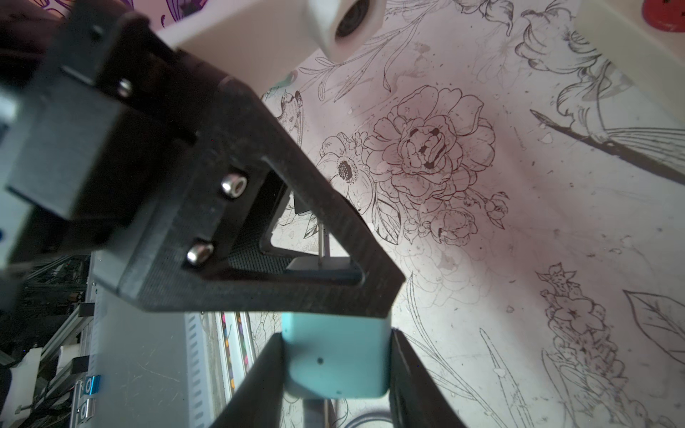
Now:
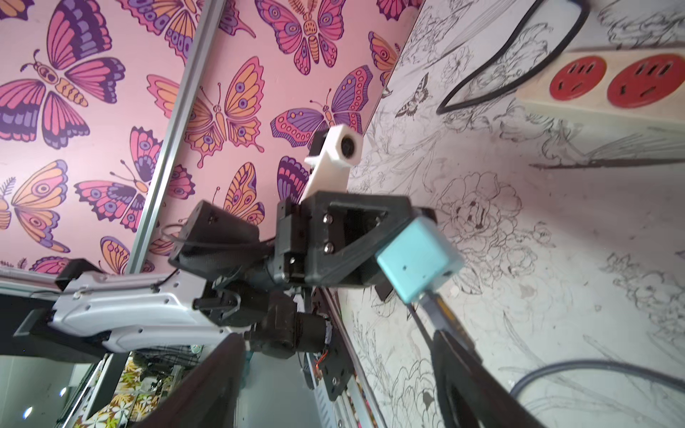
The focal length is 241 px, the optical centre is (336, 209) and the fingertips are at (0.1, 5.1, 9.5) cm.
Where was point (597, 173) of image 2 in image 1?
[604, 161]
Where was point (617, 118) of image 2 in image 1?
[681, 97]
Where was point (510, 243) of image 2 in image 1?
[455, 202]
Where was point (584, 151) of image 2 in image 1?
[608, 123]
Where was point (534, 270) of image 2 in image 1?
[467, 244]
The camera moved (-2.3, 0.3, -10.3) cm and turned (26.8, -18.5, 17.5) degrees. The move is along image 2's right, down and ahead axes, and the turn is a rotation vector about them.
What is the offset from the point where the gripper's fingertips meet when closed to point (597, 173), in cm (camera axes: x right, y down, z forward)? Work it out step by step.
Match in image 1: (604, 161)
Lens distortion: small
With the camera's turn undone = (604, 161) rotated by (-26.8, 18.5, -17.5) degrees = (807, 146)
Shift in x = 807 − 597 = 210 px
Pixels from centre = 807 − 336 = 471 px
Depth = (focal length × move right − pixels from centre × move ahead) ÷ shift = (241 × (-2.3) − 471 × (-10.3)) ÷ 210 = (-554.3 − (-4851.3)) ÷ 210 = 4297 ÷ 210 = 20.5 cm
Right of the camera ≈ 22.3 cm
Down from the camera ≈ -2.8 cm
Offset = (right, down, depth) − fingertips = (22.3, -2.8, 20.5) − (0.1, 5.1, 9.5) = (22.2, -7.9, 11.0) cm
Between the fingers? no
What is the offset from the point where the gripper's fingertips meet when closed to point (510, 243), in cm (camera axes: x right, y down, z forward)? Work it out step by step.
Match in image 1: (455, 202)
Lens distortion: small
With the camera's turn undone = (455, 202) rotated by (-26.8, 18.5, -17.5) degrees = (599, 270)
Shift in x = 599 − 510 = 89 px
Pixels from centre = 599 − 336 = 263 px
Depth = (focal length × move right − pixels from centre × move ahead) ÷ shift = (241 × (-2.3) − 263 × (-10.3)) ÷ 89 = (-554.3 − (-2708.9)) ÷ 89 = 2154.6 ÷ 89 = 24.2 cm
Right of the camera ≈ 17.5 cm
Down from the camera ≈ 3.2 cm
Offset = (right, down, depth) − fingertips = (17.5, 3.2, 24.2) − (0.1, 5.1, 9.5) = (17.4, -1.9, 14.7) cm
Between the fingers? no
